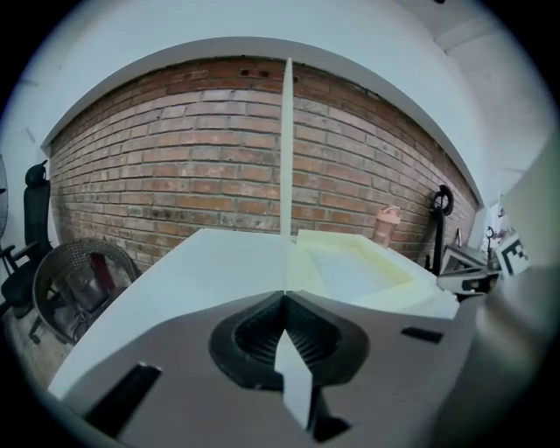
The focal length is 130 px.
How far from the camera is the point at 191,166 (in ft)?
1.287

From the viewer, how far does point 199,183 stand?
0.413 meters

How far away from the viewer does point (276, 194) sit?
1.516 feet

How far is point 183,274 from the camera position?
223 mm

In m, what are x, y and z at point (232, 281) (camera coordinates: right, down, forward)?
(-0.098, 0.114, 0.240)

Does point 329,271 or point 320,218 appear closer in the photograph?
point 329,271

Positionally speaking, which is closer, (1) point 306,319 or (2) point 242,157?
(1) point 306,319

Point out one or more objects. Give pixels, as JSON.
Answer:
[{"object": "thin upright strip", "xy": [285, 148]}]

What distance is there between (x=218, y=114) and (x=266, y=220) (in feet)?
1.416

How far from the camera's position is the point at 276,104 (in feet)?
1.213

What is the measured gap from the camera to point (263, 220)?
481mm

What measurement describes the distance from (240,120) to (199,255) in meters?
0.451

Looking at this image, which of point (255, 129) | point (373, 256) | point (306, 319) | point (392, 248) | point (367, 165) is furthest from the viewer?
point (392, 248)

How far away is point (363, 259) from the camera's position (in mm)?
353

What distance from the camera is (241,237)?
0.434 metres

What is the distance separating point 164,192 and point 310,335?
1.980 feet

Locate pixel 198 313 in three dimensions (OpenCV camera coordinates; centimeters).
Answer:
(-4.9, 5.2, 6.0)

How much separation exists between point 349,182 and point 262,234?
40.4 cm
